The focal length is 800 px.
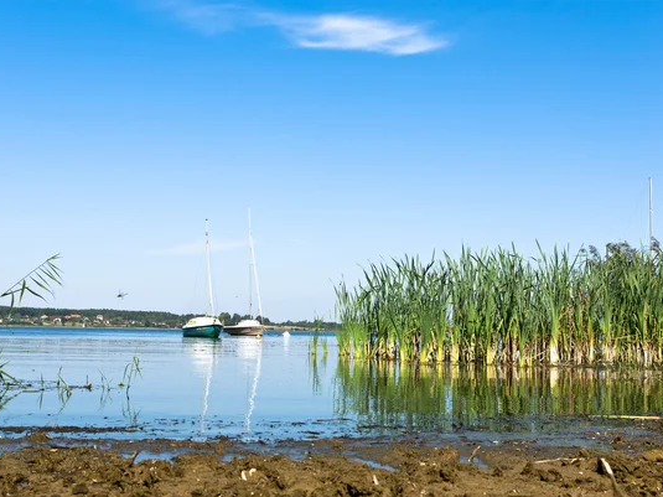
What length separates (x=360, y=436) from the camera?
9818 millimetres

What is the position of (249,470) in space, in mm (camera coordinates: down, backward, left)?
(1909, -6903, 703)

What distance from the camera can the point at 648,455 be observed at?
785cm

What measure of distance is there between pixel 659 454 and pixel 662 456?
56 millimetres

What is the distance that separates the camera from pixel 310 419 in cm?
1178

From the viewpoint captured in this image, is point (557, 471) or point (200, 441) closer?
point (557, 471)

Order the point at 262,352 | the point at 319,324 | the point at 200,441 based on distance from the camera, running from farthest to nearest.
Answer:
the point at 262,352
the point at 319,324
the point at 200,441

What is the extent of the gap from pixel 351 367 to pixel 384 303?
8.91ft

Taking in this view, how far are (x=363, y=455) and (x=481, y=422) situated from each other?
352cm

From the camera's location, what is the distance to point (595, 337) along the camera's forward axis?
2313cm

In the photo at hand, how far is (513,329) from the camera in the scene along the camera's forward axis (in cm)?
2284

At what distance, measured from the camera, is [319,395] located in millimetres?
15353

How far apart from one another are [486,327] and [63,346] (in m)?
25.7

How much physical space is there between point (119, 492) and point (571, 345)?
19069 millimetres

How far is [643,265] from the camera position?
23.6 metres

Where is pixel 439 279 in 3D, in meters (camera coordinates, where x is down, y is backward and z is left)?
(0.92, -23.87, -3.21)

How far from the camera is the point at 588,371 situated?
2145 cm

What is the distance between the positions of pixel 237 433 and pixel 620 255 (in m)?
17.6

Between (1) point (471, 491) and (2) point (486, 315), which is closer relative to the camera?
(1) point (471, 491)

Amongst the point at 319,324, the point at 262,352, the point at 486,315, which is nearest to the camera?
the point at 486,315

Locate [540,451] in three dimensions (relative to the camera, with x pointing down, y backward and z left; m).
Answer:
(2.21, -8.70, -2.28)

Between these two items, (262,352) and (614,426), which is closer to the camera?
(614,426)

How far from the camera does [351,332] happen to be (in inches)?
1055
